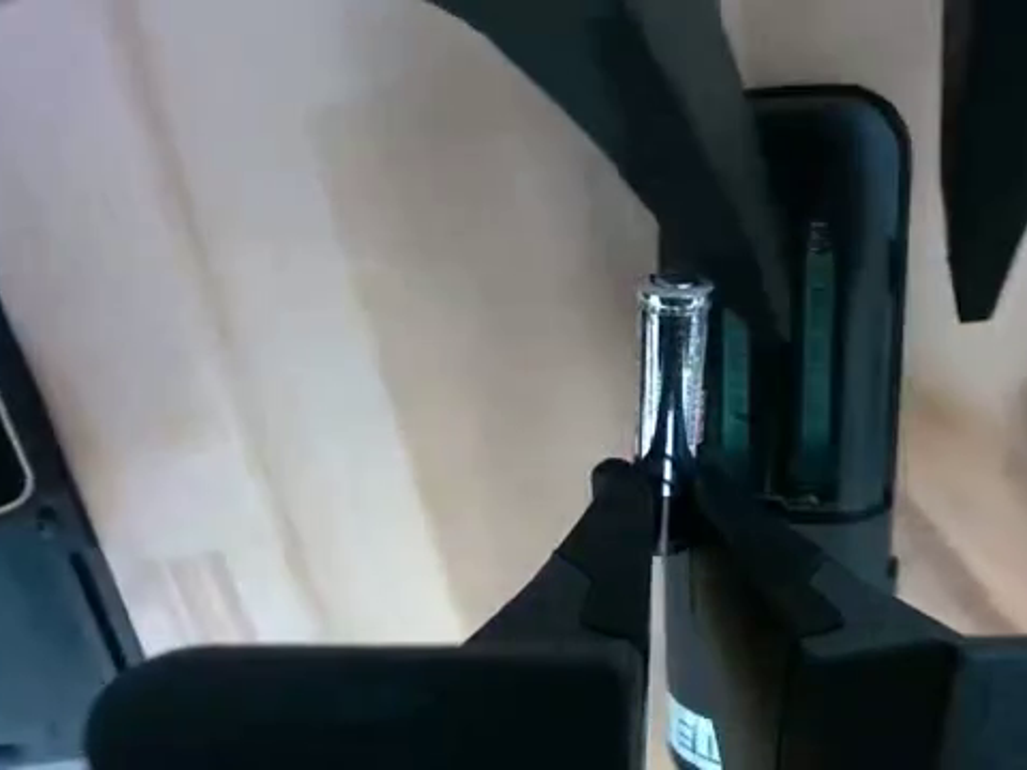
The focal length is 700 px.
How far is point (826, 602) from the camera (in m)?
0.07
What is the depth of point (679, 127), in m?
0.08
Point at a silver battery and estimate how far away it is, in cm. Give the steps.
Position in the image: (672, 298)
Edge pixels: (662, 486), (676, 277)
Span in pixels = √((676 - 662)² + (486 - 277)²) = 209 px
Physical span ≈ 2.9 cm
Distance from the camera = focal length × physical span / span in pixels = 700 × 2.9 / 209 = 9.7 cm
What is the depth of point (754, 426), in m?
0.12
